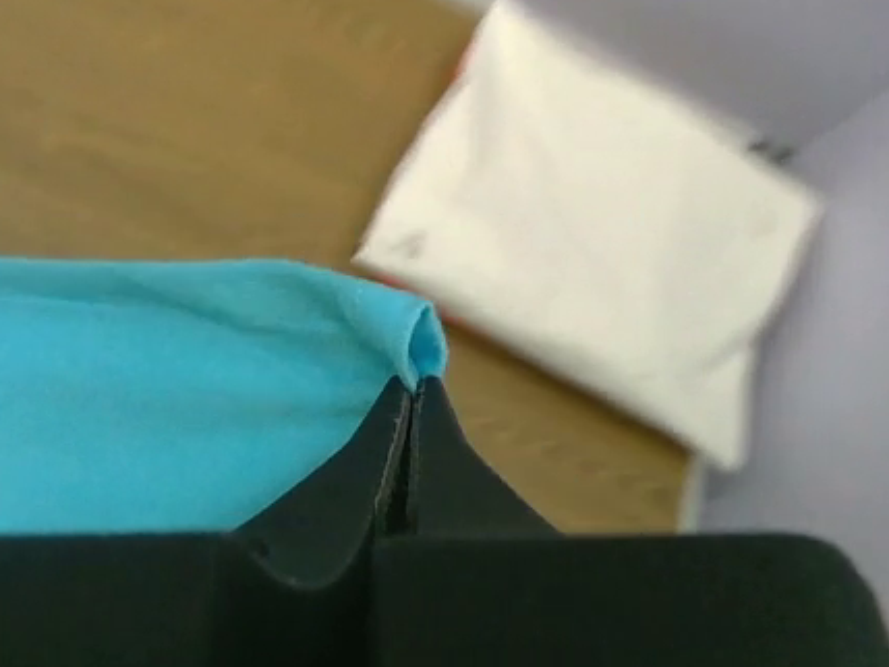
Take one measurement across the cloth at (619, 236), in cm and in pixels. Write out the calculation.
Real size: about 27.0 cm
Endpoints: (424, 125), (768, 322)
Size in pixels = sqrt((768 - 424)^2 + (322 - 125)^2) = 396 px
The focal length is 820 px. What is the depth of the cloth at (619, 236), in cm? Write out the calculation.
Depth = focal length * real size / size in pixels = 820 * 27.0 / 396 = 55.9 cm
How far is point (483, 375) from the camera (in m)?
0.510
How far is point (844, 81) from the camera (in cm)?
59.2
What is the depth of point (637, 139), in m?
0.544
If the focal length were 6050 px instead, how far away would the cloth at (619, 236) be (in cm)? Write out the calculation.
Depth = focal length * real size / size in pixels = 6050 * 27.0 / 396 = 412.5 cm
